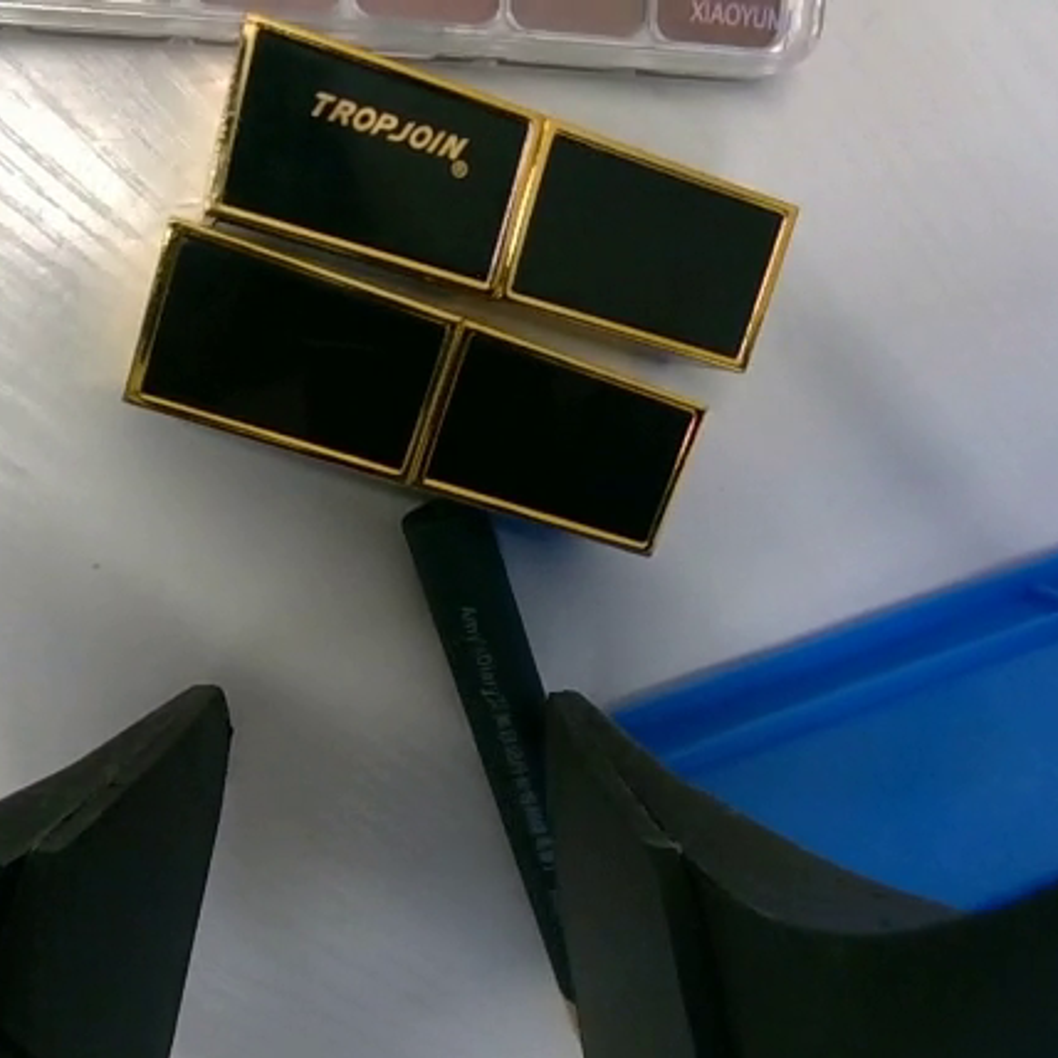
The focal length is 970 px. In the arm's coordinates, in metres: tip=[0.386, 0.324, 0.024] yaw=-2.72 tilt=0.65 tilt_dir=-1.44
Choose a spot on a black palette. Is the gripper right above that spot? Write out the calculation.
Black palette: pixel (357, 154)
Spot straight below the gripper: (374, 694)
Offset right in the image ≈ -0.005 m
Offset up in the image ≈ 0.077 m
Image right, in the arm's axes = (cos(yaw), sin(yaw)) = (cos(-2.72), sin(-2.72)) = (-0.912, -0.409)
Image up, in the arm's axes = (-sin(yaw), cos(yaw)) = (0.409, -0.912)
Move = offset right × image right + offset up × image up = -0.005 × (-0.912, -0.409) + 0.077 × (0.409, -0.912) = (0.036, -0.068) m
New position = tip + move = (0.386, 0.324) + (0.036, -0.068) = (0.422, 0.256) m
Length of the move = √(0.036² + (-0.068)²) = 0.077 m
Lined up (within 0.02 m)? 0.077 ≥ 0.02, so no
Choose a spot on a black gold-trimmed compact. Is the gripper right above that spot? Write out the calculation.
Black gold-trimmed compact: pixel (268, 347)
Spot straight below the gripper: (374, 694)
Offset right in the image ≈ -0.016 m
Offset up in the image ≈ 0.054 m
Image right, in the arm's axes = (cos(yaw), sin(yaw)) = (cos(-2.72), sin(-2.72)) = (-0.912, -0.409)
Image up, in the arm's axes = (-sin(yaw), cos(yaw)) = (0.409, -0.912)
Move = offset right × image right + offset up × image up = -0.016 × (-0.912, -0.409) + 0.054 × (0.409, -0.912) = (0.037, -0.043) m
New position = tip + move = (0.386, 0.324) + (0.037, -0.043) = (0.423, 0.281) m
Length of the move = √(0.037² + (-0.043)²) = 0.057 m
Lined up (within 0.02 m)? 0.057 ≥ 0.02, so no
